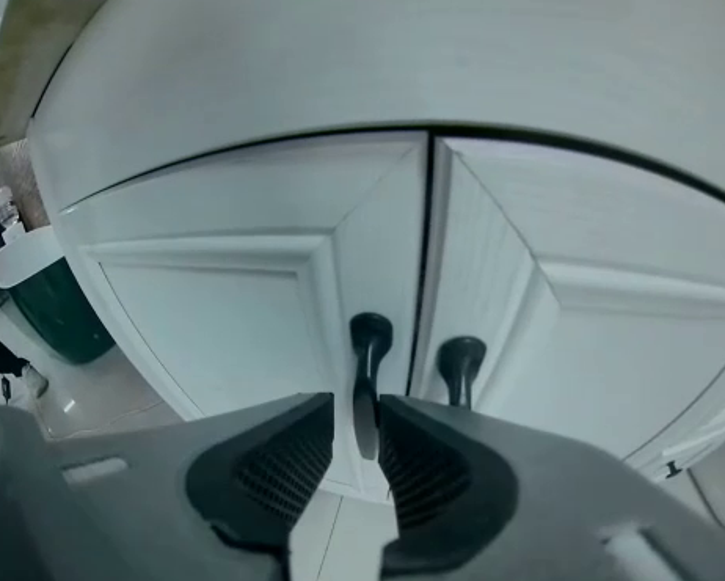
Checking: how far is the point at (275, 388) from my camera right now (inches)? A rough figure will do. That's 5in.
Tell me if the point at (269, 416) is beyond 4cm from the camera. Yes
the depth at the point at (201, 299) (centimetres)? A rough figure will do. Its depth is about 11cm.
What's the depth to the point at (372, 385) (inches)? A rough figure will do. I'd estimate 4in.
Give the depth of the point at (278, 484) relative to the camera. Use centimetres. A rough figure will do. I'd say 7cm.
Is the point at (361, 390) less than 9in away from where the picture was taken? Yes
